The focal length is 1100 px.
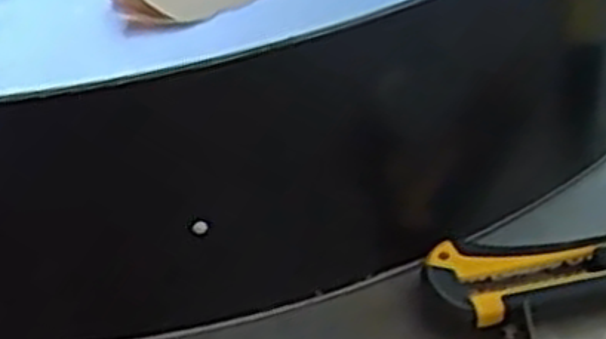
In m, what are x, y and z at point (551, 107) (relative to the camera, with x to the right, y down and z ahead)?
(0.135, -0.034, 0.600)

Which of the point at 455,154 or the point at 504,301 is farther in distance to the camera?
the point at 455,154

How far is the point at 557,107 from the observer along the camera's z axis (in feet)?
1.984

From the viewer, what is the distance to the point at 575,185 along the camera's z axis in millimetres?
556

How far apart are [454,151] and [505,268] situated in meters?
0.091

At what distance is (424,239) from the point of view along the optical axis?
517 mm

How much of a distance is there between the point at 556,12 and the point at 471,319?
0.150m

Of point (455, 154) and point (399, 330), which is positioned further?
point (455, 154)

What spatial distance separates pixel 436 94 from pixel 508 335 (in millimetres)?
115

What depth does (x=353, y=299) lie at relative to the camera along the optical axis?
512mm

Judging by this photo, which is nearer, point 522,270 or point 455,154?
point 522,270

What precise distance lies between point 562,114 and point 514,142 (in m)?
0.032

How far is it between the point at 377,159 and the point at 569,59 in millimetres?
125

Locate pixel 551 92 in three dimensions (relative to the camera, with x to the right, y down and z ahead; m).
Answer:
(0.132, -0.041, 0.588)

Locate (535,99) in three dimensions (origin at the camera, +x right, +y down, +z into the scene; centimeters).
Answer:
(12.3, -3.7, 58.6)

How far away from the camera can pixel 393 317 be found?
0.503m

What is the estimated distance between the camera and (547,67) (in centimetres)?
56.5

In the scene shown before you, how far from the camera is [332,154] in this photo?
497 millimetres

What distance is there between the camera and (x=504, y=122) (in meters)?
0.584

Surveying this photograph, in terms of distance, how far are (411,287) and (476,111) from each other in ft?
0.341

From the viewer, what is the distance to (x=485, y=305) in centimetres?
48.9
